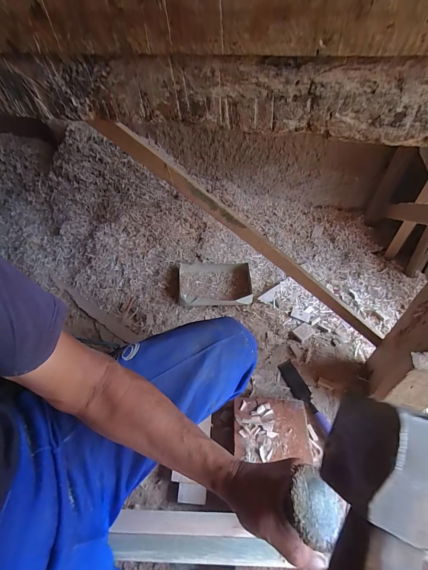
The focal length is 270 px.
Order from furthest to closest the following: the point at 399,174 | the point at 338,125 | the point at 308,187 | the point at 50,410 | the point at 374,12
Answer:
1. the point at 308,187
2. the point at 399,174
3. the point at 50,410
4. the point at 338,125
5. the point at 374,12

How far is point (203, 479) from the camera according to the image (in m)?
0.31

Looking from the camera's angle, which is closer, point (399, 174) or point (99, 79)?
point (99, 79)

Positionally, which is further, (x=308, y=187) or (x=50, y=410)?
(x=308, y=187)

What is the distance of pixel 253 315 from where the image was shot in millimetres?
791

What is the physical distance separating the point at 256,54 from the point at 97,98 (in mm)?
144

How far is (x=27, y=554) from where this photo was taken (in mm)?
275

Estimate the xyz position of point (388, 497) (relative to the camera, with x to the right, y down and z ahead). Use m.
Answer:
(0.068, 0.083, 0.106)

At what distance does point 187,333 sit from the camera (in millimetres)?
482

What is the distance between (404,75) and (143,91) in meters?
0.20

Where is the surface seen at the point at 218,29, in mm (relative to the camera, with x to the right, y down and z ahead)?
(3, -176, 189)

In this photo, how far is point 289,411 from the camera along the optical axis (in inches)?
22.97

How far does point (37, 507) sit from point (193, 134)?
1002mm

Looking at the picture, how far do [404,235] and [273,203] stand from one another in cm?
43.8

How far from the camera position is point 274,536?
246 mm

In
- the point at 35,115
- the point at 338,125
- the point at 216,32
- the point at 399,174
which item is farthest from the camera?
the point at 399,174

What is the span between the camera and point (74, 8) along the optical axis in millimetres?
196

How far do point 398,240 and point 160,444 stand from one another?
37.02 inches

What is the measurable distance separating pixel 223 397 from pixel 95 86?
450 millimetres

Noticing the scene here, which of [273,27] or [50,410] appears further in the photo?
[50,410]

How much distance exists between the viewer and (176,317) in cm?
80.3

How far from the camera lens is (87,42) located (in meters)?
0.21

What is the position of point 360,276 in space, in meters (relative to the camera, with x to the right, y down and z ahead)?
(0.483, -0.028, 0.907)
